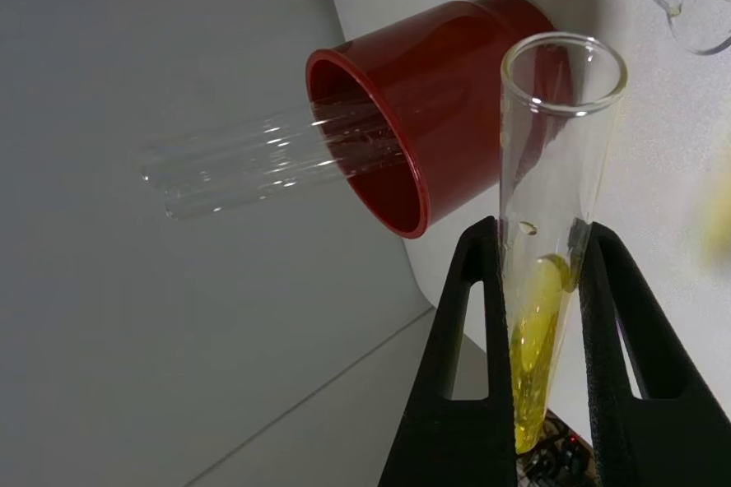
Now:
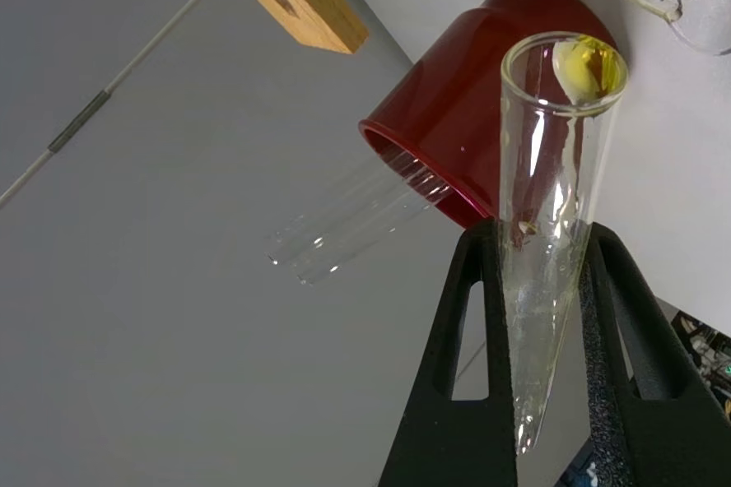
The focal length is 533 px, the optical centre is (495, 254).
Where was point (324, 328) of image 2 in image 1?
[153, 311]
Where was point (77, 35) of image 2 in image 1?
out of view
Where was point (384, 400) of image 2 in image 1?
[190, 421]
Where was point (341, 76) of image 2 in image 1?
[280, 52]
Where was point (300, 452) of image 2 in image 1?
[54, 458]
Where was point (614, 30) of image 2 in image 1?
[579, 68]
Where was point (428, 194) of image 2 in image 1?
[346, 162]
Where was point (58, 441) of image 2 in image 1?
out of view
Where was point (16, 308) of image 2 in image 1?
out of view
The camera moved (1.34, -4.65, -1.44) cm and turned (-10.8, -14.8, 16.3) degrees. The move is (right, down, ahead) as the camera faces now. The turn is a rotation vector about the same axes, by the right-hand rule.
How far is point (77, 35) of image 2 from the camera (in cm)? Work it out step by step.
Same point in image 1: out of view, so can't triangulate
Depth by eye ≈ 28.5 cm
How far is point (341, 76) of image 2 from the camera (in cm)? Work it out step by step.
Same point in image 1: (280, 52)
Lens distortion: small
Without the rotation = (280, 52) rotated by (10.8, 14.8, -16.3) degrees = (355, 2)
Shift in y = 2 − 76 = -74 px
Pixels from centre = 2 − 254 = -252 px
Depth = (focal length × move down − pixels from centre × move ahead) / shift = (533 × (-4.65) − (-252) × (-1.44)) / (-74) = (-2478.45 − 362.88) / (-74) = -2841.33 / (-74) = 38.4 cm
